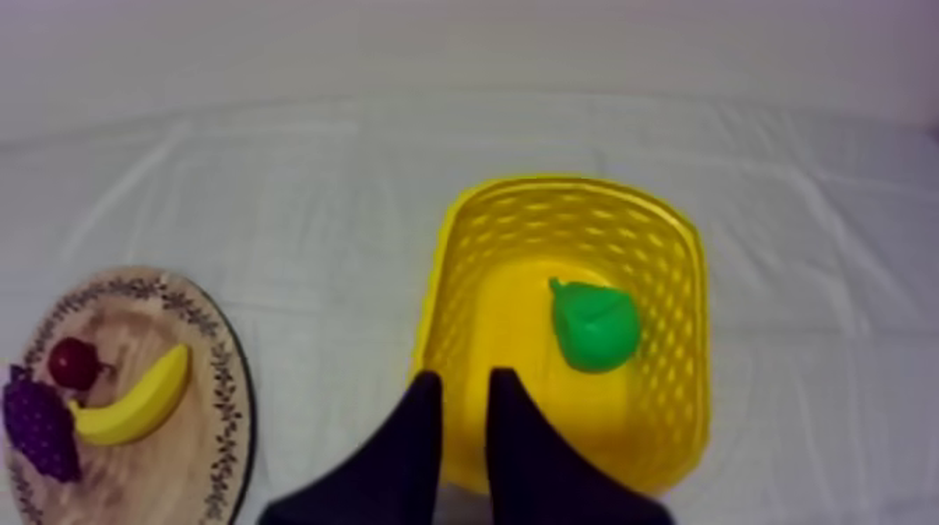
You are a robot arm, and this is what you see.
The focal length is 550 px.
(1) Judging by the image, how wide do you think the pear is?
Solution: approx. 6.3 cm
(2) So how far away from us is the pear in this picture?
Solution: approx. 37.3 cm
(3) What is the depth value of the yellow basket?
Solution: approx. 37.1 cm
